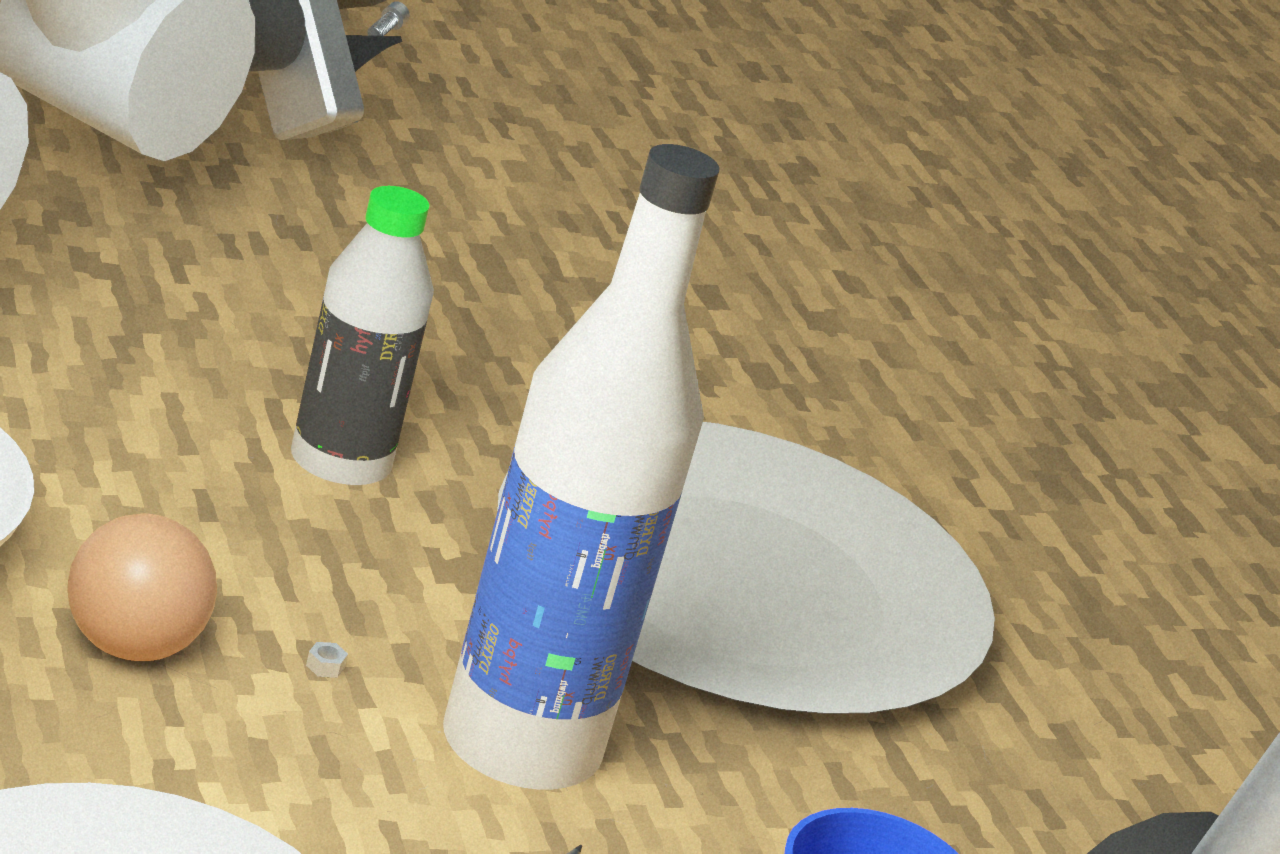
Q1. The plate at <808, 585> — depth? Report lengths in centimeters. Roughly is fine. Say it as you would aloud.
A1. One hundred forty-eight centimetres.

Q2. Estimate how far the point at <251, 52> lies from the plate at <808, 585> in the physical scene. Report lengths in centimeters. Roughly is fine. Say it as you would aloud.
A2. Forty-four centimetres.

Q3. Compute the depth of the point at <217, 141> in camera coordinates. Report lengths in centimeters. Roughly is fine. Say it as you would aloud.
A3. One hundred seventy-seven centimetres.

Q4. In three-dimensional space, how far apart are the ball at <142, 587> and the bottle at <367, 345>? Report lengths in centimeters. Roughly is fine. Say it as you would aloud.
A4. Twenty-two centimetres.

